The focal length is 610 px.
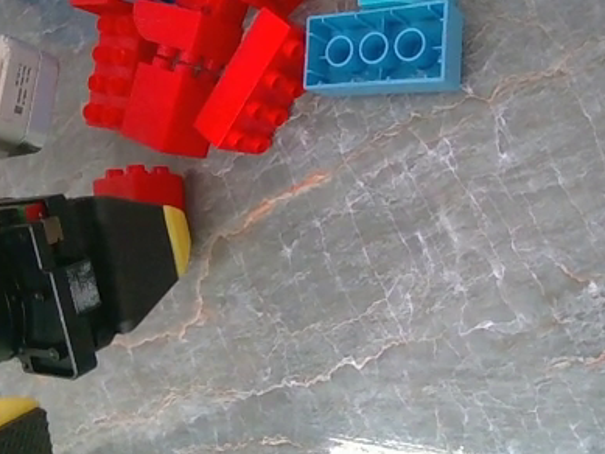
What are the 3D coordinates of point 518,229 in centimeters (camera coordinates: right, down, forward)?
(8.5, 0.1, 23.3)

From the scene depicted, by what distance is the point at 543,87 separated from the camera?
22.7 cm

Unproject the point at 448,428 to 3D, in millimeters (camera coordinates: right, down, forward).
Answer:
(60, 82, 249)

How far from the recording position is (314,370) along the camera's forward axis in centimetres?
28.5

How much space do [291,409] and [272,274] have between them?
6.4 cm

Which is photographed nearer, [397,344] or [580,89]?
[580,89]

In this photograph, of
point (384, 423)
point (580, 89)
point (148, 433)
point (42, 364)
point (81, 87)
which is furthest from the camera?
point (81, 87)

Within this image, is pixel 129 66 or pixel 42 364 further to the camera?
pixel 129 66

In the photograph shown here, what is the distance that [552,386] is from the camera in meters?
0.226

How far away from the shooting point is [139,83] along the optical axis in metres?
0.305

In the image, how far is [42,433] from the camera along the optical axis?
0.097 metres

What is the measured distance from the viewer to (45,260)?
229 millimetres

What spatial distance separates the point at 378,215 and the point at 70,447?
9.79 inches

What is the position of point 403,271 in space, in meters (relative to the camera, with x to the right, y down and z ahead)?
(0.044, 0.019, 0.260)

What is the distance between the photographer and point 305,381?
288mm

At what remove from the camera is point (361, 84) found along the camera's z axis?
24.5 centimetres

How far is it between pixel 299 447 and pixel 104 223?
0.136 meters

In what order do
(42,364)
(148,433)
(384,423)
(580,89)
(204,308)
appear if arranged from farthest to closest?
(148,433) > (204,308) > (384,423) > (42,364) > (580,89)

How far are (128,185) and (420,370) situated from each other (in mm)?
167

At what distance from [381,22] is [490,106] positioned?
0.056 m

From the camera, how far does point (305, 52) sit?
26.3 cm

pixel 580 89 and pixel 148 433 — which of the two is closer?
pixel 580 89

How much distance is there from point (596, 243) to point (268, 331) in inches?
6.13
